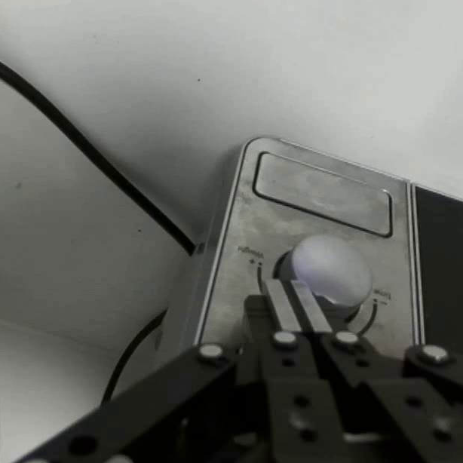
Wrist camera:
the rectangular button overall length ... 2.4 inches
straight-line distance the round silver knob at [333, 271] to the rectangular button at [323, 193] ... 1.9 inches
